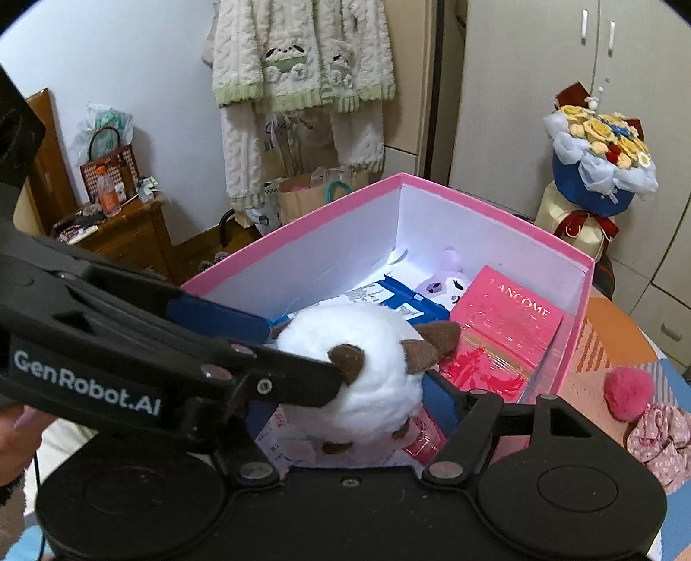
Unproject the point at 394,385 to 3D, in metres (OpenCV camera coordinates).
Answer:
(0.018, 0.032, 0.124)

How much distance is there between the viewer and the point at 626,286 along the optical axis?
0.689 metres

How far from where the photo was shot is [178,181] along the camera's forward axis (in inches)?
47.98

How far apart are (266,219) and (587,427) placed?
4.146ft

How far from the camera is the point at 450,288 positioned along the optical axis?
27.9cm

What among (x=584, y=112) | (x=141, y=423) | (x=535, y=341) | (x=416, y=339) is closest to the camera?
(x=141, y=423)

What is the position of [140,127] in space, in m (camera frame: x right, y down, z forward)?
(-0.848, -0.720, 0.945)

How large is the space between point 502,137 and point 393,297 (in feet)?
2.432

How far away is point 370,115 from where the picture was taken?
970 millimetres

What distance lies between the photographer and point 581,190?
47.2cm

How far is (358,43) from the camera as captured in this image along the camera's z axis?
733 mm

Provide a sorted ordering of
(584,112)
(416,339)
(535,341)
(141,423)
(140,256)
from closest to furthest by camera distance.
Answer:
(141,423) → (416,339) → (535,341) → (584,112) → (140,256)

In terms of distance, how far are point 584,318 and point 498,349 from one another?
18.6 centimetres

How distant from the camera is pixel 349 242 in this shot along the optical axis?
291mm

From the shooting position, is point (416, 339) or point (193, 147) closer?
point (416, 339)

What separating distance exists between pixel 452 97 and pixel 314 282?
0.880 meters

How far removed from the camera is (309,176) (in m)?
1.114

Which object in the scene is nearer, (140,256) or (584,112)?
(584,112)

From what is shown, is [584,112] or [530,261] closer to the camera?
[530,261]

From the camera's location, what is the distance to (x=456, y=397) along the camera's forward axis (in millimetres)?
104

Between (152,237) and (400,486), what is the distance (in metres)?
1.136

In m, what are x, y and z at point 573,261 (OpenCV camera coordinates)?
(0.185, -0.036, 0.217)

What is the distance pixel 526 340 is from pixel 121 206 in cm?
115.2
